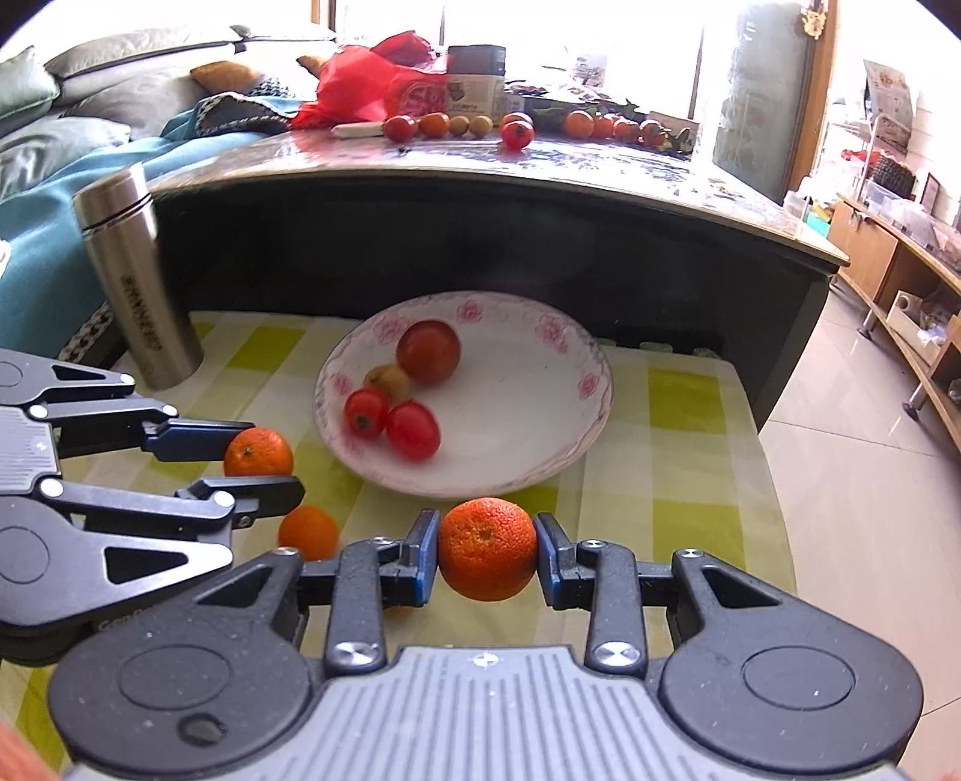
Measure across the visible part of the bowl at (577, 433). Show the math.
Physical size ~ 18.0 cm
Opposite edges: (313, 414), (611, 375)
Size in the image = sqrt((611 - 313)**2 + (414 - 375)**2) = 301 px
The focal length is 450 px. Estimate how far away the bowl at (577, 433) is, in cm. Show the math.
Distance = focal length * physical size / size in the image = 450 * 18.0 / 301 = 26.9 cm
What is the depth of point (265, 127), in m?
0.570
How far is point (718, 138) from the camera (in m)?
1.979
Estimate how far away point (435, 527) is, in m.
0.126
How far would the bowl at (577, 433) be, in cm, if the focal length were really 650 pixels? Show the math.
Distance = focal length * physical size / size in the image = 650 * 18.0 / 301 = 38.9 cm
